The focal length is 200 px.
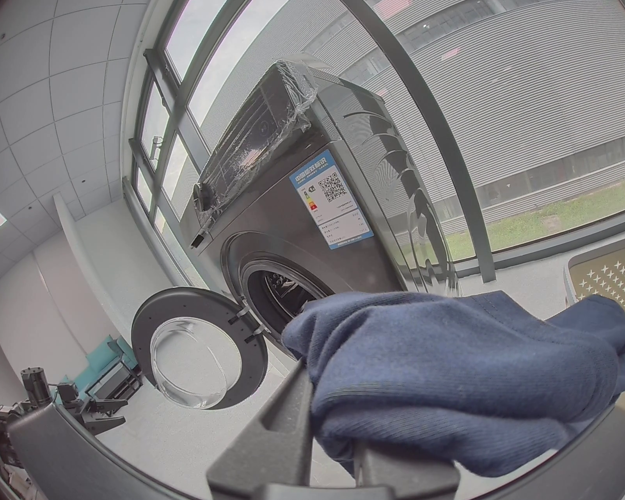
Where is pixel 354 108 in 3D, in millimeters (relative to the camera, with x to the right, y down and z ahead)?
(60, -214, 263)

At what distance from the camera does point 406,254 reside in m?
0.25

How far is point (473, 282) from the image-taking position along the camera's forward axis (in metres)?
0.78

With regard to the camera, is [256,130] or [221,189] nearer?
[256,130]

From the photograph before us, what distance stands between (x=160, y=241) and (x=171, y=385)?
3.81 meters

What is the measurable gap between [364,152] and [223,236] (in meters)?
0.33

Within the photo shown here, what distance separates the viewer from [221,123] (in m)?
1.29

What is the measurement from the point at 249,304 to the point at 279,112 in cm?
49.5

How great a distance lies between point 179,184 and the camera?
2.10 metres

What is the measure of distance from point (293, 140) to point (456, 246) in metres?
0.99

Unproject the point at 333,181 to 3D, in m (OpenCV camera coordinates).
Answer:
(0.023, -0.076, 0.218)

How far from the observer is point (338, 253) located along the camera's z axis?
268 mm

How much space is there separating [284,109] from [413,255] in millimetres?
252

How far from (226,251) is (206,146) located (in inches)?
58.90

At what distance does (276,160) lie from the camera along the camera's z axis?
0.24 m

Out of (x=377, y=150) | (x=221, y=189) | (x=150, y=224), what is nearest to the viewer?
(x=377, y=150)

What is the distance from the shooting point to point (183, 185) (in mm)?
2039

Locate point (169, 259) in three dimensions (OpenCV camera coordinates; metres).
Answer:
(-2.779, 0.180, 3.519)

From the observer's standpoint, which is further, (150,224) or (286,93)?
(150,224)

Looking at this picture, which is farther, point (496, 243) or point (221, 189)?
point (496, 243)

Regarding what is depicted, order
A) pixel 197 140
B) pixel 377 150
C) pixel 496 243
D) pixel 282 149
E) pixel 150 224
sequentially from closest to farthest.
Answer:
pixel 282 149
pixel 377 150
pixel 496 243
pixel 197 140
pixel 150 224

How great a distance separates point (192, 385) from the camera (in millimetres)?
535

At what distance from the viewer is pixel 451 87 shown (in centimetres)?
56.2
